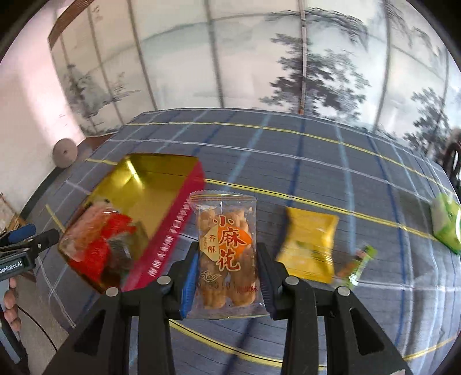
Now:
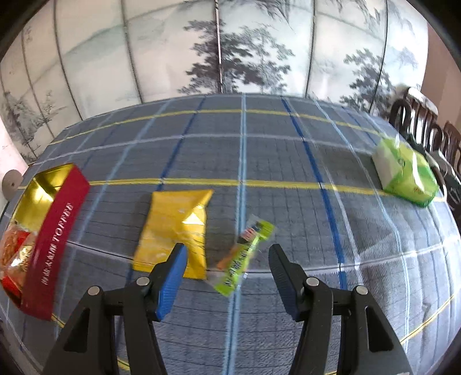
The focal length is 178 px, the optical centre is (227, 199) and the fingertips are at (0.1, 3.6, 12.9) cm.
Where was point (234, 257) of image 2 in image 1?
[352, 269]
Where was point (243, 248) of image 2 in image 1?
[358, 263]
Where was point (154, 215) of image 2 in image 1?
[296, 229]
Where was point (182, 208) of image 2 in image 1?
[320, 227]
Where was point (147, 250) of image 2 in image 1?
[288, 257]
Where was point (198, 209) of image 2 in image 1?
[330, 230]
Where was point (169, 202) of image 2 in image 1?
[307, 220]
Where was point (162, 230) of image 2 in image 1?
[304, 242]
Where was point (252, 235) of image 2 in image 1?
[364, 255]
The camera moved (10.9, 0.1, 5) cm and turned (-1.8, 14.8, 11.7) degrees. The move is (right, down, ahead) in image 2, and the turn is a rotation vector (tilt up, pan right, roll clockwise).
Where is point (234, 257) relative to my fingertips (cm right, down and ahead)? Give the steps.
Same point in image 1: (352, 269)
Lens distortion: too large to triangulate
Depth ~ 14.5 cm
Right of the camera ~ 0.7 cm
Down from the camera ~ 4.9 cm
Offset = (right, down, depth) - fingertips = (0.7, 4.9, 14.5) - (0.1, 3.6, 12.9) = (0.6, 1.3, 1.6) cm
If I closed now, would that point be between the fingertips? maybe
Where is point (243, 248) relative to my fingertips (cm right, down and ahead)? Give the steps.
Same point in image 1: (358, 263)
Lens distortion: too large to triangulate
Depth ~ 14.7 cm
Right of the camera ~ 1.4 cm
Down from the camera ~ 4.2 cm
Offset = (right, down, depth) - fingertips = (1.4, 4.2, 14.7) - (0.1, 3.6, 12.9) = (1.3, 0.6, 1.8) cm
If I closed now, would that point be between the fingertips? no
